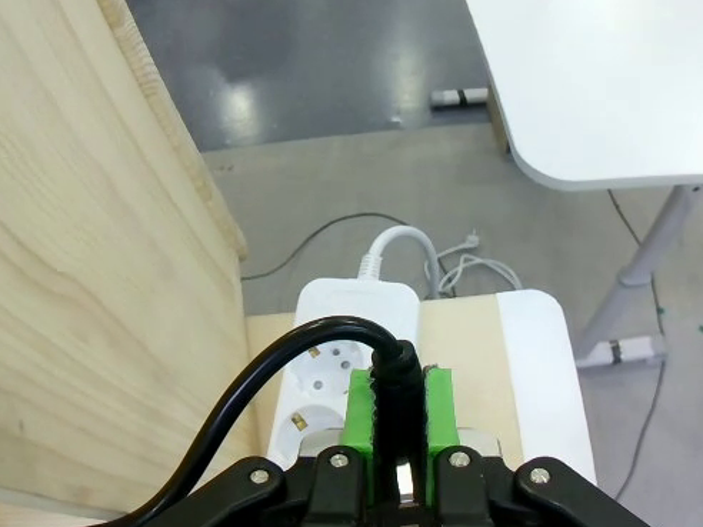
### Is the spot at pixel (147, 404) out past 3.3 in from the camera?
yes

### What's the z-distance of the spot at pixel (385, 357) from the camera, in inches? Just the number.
5.1

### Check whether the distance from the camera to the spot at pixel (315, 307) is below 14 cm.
no

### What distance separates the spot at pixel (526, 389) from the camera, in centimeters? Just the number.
28.2

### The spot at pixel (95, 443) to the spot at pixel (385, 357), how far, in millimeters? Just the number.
90

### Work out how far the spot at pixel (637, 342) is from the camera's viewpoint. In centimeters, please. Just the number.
116.9

